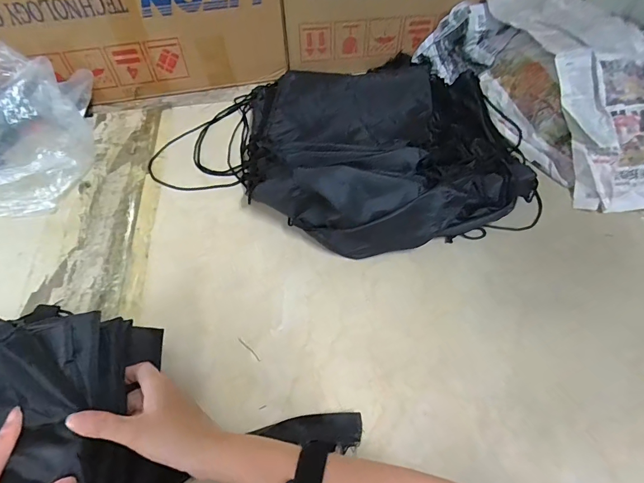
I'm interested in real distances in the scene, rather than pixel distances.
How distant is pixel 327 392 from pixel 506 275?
286 mm

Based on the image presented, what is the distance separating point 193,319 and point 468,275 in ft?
1.204

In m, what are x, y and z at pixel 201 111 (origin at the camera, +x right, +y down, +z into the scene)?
(-0.242, -0.261, 0.755)

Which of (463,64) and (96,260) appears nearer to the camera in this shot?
(96,260)

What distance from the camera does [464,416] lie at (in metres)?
0.406

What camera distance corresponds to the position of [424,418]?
40.6 centimetres

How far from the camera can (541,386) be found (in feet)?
1.376

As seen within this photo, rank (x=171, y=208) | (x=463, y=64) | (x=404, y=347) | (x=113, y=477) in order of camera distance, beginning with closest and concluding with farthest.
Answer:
(x=113, y=477) < (x=404, y=347) < (x=171, y=208) < (x=463, y=64)

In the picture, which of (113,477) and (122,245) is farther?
(122,245)

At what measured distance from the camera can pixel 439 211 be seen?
500 mm

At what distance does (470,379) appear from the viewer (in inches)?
16.74

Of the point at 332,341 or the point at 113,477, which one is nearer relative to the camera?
the point at 113,477

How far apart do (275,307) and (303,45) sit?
0.568 m

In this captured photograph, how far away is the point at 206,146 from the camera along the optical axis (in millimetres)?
683

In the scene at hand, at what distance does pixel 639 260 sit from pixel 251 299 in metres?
0.514

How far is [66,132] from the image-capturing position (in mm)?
644

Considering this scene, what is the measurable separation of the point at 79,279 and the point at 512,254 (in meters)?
0.604

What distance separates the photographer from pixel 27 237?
1.821ft

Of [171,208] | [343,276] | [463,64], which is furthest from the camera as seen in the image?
[463,64]

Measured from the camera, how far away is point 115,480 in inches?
12.41

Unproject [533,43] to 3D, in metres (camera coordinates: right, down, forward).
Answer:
(0.348, -0.326, 0.619)

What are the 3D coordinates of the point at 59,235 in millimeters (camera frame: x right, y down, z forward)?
(-389, -9, 558)

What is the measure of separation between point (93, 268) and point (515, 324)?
0.563m
